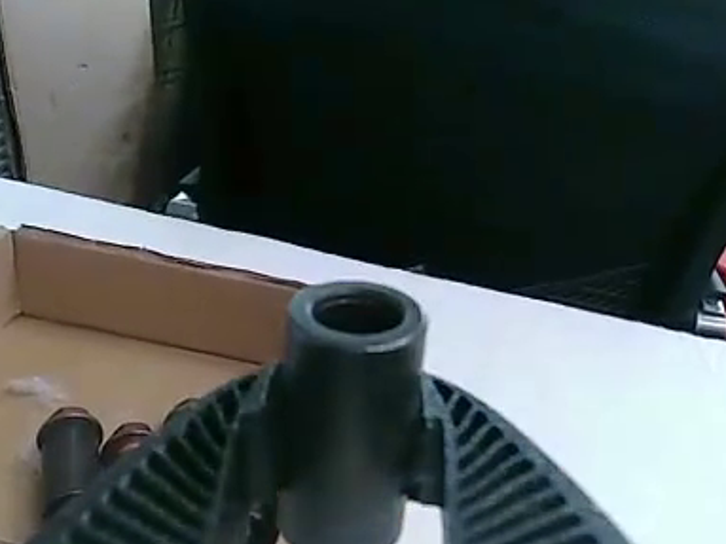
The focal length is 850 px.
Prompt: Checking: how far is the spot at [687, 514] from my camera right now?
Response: Approximately 32 centimetres.

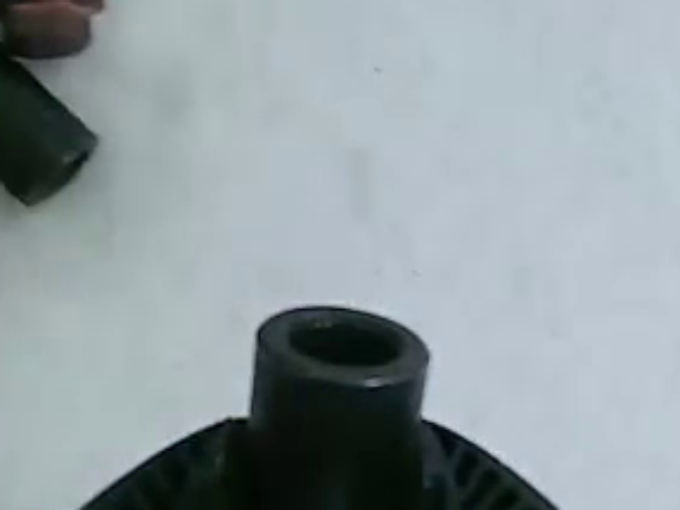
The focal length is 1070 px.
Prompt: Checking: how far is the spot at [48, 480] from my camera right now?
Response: Approximately 20 centimetres.

